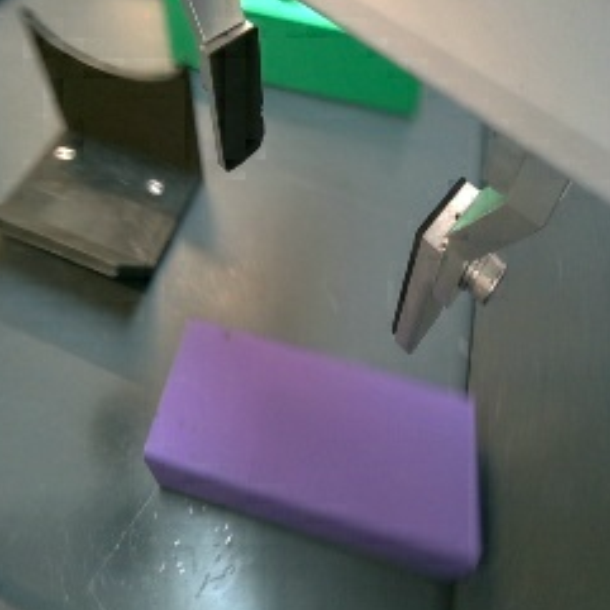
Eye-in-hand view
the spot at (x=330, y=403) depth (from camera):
19 centimeters
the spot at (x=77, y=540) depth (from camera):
19 centimeters
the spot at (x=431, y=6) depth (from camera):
7 centimeters
